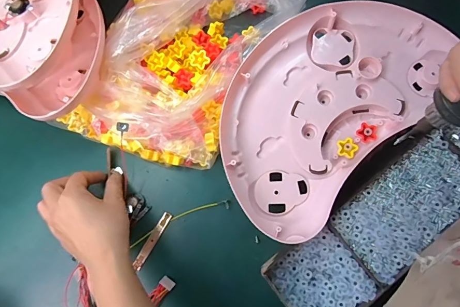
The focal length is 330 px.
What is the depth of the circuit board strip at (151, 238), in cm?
43.5
